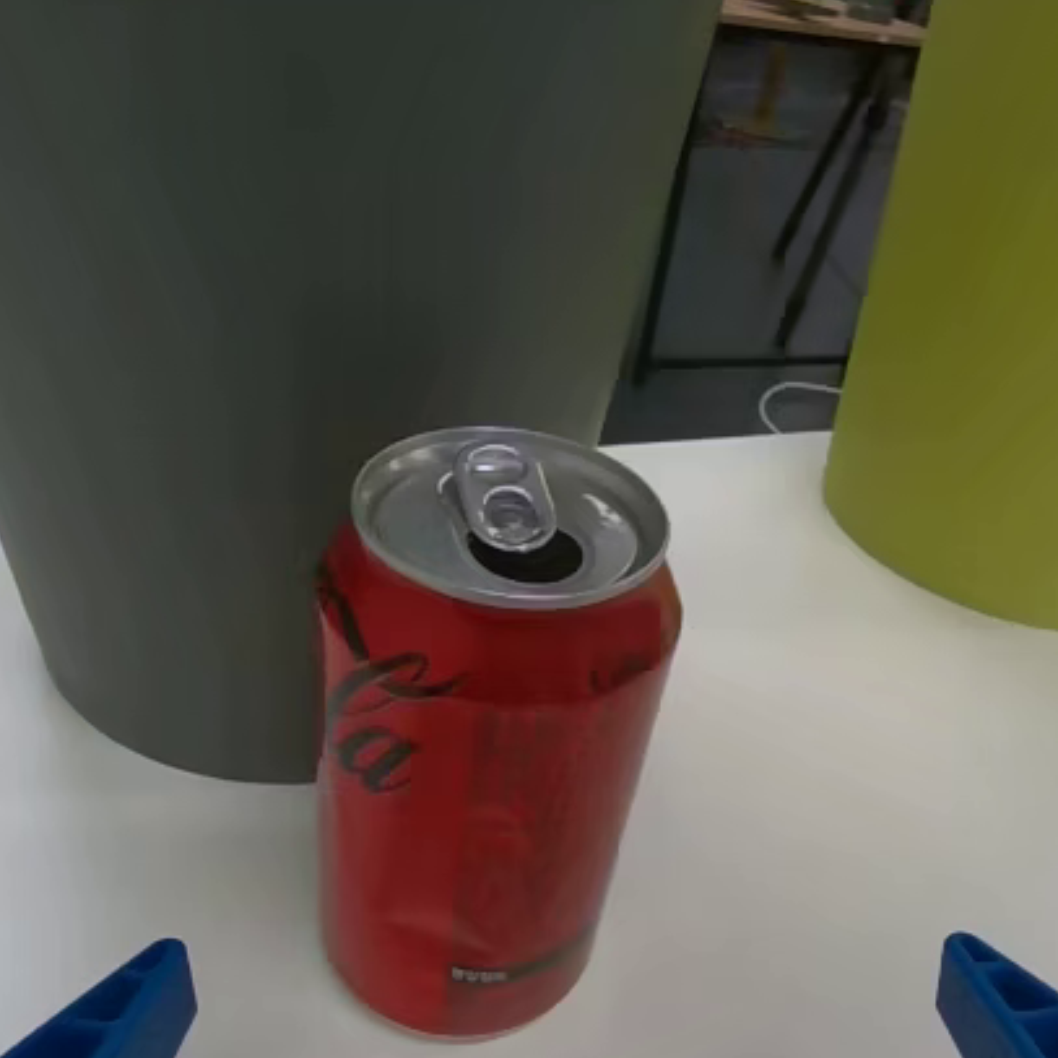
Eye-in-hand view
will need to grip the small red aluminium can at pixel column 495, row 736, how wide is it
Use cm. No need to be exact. About 6 cm.
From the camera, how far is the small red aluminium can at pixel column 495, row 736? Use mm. About 167 mm.
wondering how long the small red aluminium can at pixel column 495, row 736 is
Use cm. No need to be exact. About 13 cm.
